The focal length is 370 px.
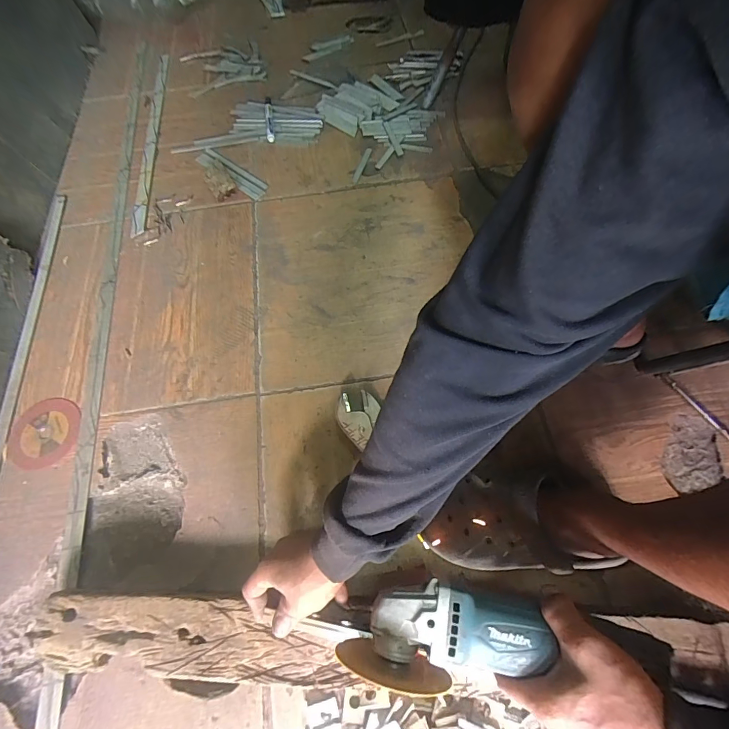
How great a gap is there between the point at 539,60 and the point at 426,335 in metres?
0.19

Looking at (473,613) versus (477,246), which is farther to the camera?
(473,613)

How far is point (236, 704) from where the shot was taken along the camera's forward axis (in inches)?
15.92

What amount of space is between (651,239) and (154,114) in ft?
3.47

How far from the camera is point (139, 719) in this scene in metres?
0.41

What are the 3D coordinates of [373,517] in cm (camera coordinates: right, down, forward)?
(0.8, 12.5, 30.0)

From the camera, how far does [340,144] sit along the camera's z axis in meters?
0.80

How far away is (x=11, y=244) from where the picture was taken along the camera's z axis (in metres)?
0.64

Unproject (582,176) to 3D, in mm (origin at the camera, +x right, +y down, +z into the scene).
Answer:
(102, -88, 173)

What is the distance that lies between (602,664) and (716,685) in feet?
0.73

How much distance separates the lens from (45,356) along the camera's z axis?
0.60 m

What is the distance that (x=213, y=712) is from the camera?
40.3cm

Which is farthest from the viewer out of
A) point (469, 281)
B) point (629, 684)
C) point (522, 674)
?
point (522, 674)

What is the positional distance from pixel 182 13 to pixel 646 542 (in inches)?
56.46

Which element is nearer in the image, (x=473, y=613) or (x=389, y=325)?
(x=473, y=613)

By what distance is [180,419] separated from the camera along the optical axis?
1.787 ft

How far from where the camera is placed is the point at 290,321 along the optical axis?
23.88 inches

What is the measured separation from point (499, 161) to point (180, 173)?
0.66 m

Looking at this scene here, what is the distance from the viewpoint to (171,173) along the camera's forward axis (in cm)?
76.2

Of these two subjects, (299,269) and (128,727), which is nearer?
(128,727)

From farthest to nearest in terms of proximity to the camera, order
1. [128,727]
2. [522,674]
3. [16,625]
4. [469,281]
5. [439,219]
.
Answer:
[439,219] → [16,625] → [128,727] → [522,674] → [469,281]

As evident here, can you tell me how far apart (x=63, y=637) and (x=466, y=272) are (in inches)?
22.03

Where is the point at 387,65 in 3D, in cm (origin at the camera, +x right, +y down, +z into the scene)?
(5.6, -73.9, 90.7)
